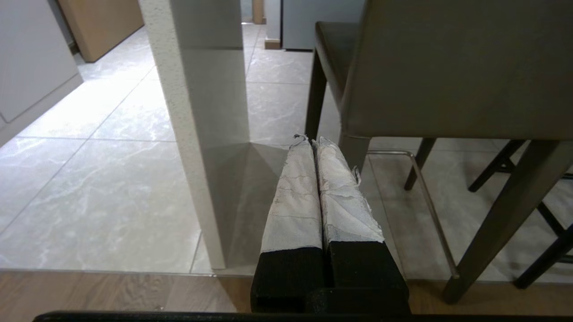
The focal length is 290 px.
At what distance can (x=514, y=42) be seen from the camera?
1.055ft

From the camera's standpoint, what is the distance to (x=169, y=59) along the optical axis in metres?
0.412

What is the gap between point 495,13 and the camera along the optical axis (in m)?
0.302

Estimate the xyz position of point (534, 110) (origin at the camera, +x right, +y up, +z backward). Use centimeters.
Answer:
(32.7, 7.3, -38.2)

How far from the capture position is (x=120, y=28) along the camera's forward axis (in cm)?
210.9

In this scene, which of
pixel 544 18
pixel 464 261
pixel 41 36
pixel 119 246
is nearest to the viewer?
pixel 544 18

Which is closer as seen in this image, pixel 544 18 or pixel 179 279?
pixel 544 18

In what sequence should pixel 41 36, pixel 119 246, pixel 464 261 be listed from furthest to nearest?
1. pixel 41 36
2. pixel 119 246
3. pixel 464 261

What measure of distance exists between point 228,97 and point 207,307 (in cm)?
53.8

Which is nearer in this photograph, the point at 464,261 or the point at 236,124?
the point at 464,261

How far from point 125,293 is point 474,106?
864 mm

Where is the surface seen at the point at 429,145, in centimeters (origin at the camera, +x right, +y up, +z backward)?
(44.8, 6.4, -91.2)

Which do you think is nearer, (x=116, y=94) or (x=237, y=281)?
(x=237, y=281)

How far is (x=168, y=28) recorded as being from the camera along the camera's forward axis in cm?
38.5

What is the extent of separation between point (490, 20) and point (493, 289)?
778 mm

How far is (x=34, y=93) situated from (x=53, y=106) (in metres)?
0.107

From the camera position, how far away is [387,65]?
0.340m

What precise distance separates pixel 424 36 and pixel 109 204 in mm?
1024

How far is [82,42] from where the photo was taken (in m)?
1.775

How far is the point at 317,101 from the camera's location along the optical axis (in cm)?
80.1

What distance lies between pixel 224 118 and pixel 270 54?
4.694 feet

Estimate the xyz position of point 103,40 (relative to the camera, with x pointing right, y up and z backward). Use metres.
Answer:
(-1.228, 0.832, -1.926)

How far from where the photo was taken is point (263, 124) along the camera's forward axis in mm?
1359
